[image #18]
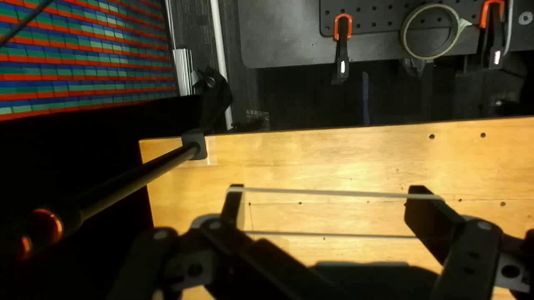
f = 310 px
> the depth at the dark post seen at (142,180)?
Approximately 0.453 m.
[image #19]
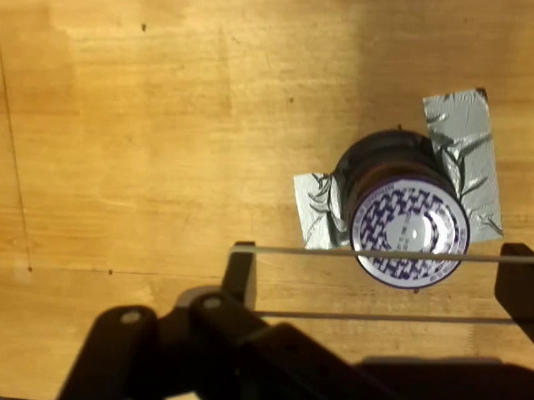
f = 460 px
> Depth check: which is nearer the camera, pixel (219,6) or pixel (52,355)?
Pixel (219,6).
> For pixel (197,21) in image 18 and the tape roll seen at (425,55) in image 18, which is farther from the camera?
Pixel (197,21) in image 18.
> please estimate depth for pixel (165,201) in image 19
Approximately 0.430 m.
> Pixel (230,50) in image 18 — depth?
Approximately 1.359 m.
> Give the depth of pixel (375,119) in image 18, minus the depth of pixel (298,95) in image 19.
0.942 m.
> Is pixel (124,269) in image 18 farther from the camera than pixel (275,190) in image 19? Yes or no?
No.
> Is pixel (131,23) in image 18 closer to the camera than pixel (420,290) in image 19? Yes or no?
No.
